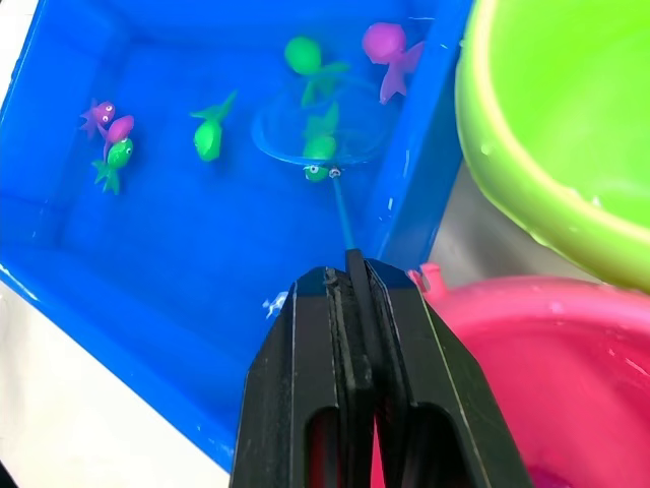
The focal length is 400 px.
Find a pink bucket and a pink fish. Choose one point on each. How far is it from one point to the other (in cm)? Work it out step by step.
Pink bucket: at (574, 402), depth: about 14.2 cm
Pink fish: at (100, 114), depth: about 29.2 cm
Gap in the image plane: about 29.9 cm
Depth gap = 29.2 - 14.2 = 15.0 cm
Total distance = sqrt(gap in the image plane^2 + depth gap^2) = sqrt(29.9^2 + 15.0^2) = 33.5 cm
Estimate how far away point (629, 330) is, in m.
0.09
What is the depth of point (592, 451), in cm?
14.5
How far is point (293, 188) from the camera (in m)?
0.21
